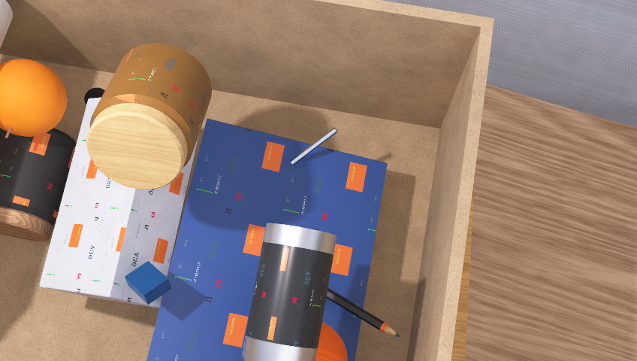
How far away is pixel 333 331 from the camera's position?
0.634m

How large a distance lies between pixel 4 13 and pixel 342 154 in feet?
1.103

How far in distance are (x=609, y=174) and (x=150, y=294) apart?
1.620 ft

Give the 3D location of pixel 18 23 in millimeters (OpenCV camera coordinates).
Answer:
(-303, -158, 760)

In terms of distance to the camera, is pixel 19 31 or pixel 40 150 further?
pixel 19 31

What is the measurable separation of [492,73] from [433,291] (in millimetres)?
566

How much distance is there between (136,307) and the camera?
0.754 meters

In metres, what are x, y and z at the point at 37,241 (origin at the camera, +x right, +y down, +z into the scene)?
(-0.286, 0.062, 0.766)

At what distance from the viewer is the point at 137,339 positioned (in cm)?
74.4

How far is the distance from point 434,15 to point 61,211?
37.9 cm

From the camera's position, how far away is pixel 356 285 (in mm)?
706

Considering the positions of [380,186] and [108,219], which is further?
[380,186]

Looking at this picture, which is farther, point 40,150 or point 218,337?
point 40,150

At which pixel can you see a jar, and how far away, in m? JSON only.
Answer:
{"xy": [149, 116], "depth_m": 0.547}

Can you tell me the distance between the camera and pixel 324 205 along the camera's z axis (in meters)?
0.721

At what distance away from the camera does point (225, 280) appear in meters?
0.683

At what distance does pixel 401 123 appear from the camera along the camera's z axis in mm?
815

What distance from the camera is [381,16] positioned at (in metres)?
0.620

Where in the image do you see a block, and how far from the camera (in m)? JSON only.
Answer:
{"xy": [148, 282], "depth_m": 0.627}
